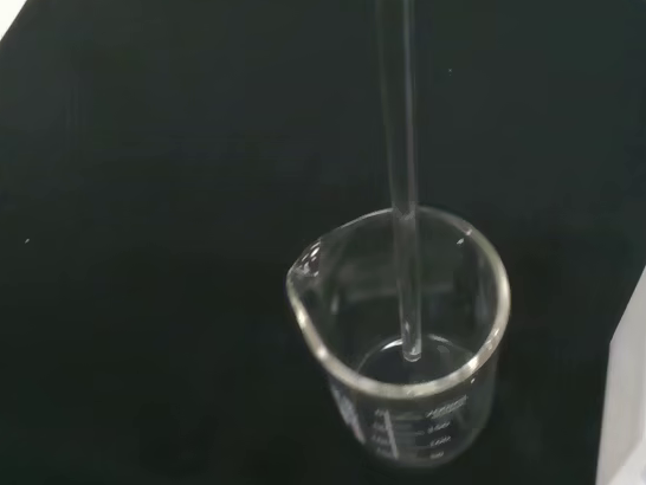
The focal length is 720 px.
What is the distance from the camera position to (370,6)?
1.496 ft

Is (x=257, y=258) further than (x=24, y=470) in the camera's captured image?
Yes

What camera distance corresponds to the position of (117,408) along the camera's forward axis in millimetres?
334

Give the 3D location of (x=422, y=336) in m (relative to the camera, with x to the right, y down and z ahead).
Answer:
(0.042, 0.040, 0.306)

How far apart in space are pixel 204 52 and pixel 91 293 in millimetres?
174

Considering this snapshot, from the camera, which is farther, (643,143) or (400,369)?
(643,143)

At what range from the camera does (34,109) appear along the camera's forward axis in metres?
0.452

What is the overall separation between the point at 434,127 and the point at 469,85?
0.114ft

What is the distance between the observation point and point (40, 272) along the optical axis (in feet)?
1.257

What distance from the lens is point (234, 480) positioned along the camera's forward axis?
308 millimetres

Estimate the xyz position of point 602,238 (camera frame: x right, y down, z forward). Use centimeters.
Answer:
(13.2, -0.2, 34.4)

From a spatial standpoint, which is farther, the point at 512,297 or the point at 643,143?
the point at 643,143

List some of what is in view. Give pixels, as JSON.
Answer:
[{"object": "glass rod", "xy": [404, 186]}, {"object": "beaker", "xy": [404, 351]}]

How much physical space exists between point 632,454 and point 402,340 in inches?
4.22

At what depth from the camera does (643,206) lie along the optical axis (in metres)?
0.350

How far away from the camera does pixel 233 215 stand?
0.385 m

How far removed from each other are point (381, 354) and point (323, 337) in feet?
0.262

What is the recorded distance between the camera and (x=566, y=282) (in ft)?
1.096
